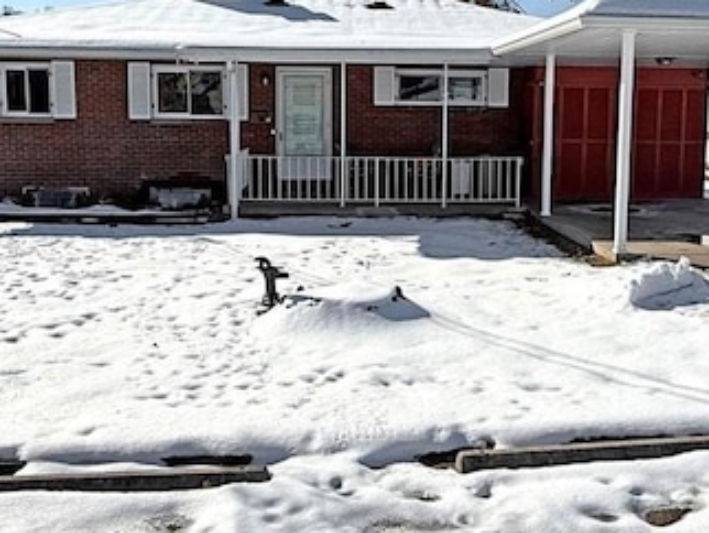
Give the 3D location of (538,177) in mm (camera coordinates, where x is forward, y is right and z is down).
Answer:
(13547, 3107, -1509)

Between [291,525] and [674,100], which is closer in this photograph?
[291,525]

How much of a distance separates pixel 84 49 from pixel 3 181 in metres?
2.72

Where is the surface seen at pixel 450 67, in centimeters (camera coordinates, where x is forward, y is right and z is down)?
(1332, 160, -332)

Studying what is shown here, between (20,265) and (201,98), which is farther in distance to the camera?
(201,98)

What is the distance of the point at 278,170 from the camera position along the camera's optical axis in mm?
13611

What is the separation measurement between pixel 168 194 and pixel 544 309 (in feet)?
25.9

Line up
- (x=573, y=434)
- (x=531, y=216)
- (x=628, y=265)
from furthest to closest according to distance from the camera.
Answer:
(x=531, y=216) > (x=628, y=265) > (x=573, y=434)

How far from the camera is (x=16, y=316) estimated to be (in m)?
6.81

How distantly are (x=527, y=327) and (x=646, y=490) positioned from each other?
2565 mm

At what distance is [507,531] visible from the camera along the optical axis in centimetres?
337

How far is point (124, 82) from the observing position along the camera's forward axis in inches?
528

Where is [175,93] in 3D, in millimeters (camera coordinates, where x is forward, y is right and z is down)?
(13546, -2928, -2860)

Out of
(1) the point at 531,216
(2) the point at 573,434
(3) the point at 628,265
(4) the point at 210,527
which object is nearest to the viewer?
(4) the point at 210,527

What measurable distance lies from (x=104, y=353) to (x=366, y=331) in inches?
70.5

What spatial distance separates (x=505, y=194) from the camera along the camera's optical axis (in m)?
13.1

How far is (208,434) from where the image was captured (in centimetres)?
436

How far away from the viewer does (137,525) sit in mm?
3515

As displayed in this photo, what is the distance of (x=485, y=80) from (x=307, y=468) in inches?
416

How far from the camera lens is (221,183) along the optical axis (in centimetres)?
1364

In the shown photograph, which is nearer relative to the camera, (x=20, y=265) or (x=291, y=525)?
(x=291, y=525)

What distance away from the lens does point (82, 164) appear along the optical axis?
13.6 m

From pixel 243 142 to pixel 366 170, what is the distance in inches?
83.6
